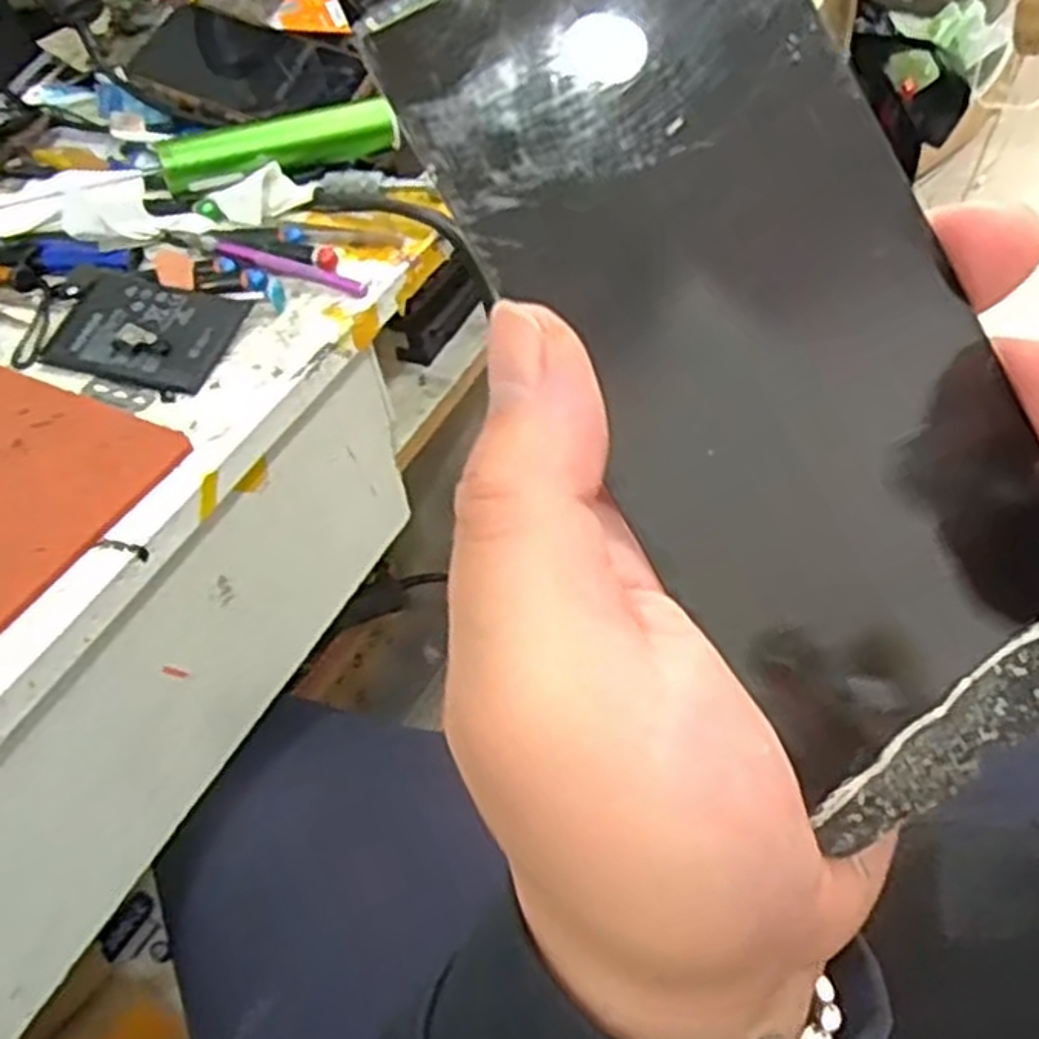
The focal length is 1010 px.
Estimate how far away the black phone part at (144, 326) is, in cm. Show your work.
Edges: (39, 359), (251, 304)
True span ~ 11.6 cm
Apparent span = sqrt((251 - 39)**2 + (359 - 304)**2) = 219 px
Depth = focal length * true span / apparent span = 1010 * 11.6 / 219 = 53.5 cm
